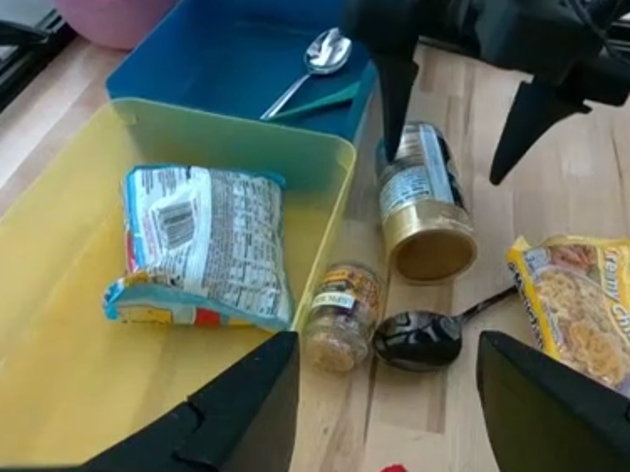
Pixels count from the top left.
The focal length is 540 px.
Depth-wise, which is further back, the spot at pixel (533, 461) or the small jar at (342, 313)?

The small jar at (342, 313).

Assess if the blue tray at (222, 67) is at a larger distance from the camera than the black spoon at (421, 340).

Yep.

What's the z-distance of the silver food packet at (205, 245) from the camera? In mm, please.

319 millimetres.

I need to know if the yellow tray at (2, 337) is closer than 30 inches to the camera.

Yep.

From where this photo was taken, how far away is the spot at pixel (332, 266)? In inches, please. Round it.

13 inches.

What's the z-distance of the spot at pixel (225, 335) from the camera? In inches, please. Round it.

14 inches.

